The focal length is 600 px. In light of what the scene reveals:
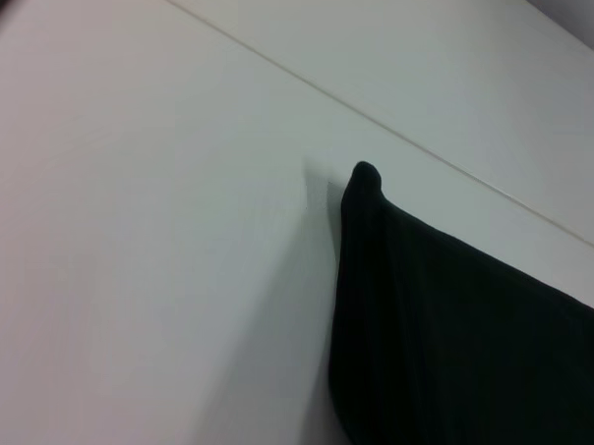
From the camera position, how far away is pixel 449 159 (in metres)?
0.46

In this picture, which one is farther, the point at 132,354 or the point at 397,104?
the point at 397,104

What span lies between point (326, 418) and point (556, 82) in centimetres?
62.6

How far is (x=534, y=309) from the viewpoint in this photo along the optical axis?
1.249 ft

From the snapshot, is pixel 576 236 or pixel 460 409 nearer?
pixel 460 409

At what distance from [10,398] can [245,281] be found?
0.361 ft

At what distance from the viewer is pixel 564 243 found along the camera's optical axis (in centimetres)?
47.8

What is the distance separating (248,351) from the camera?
0.818ft

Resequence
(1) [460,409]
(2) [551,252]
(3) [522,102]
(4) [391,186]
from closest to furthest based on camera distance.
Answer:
(1) [460,409], (4) [391,186], (2) [551,252], (3) [522,102]

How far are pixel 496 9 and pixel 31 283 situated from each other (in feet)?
2.43

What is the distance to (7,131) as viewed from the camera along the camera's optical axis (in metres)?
0.25

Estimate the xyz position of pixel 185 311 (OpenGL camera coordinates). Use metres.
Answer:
(-0.046, -0.037, -0.244)

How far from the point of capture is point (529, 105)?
0.63m

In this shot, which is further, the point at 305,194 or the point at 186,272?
the point at 305,194

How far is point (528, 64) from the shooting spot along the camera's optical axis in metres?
0.72

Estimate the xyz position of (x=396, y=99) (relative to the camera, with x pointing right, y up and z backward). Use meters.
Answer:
(0.078, 0.096, -0.471)

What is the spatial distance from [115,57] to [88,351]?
17.0cm

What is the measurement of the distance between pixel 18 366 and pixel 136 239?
0.07 metres

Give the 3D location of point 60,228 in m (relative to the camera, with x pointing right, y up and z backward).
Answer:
(-0.093, -0.002, -0.236)

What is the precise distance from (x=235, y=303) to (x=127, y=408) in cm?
6.9

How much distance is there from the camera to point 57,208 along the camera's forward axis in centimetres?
24.0

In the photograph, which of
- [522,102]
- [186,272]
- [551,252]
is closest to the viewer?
[186,272]

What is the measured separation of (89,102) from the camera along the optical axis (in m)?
0.29
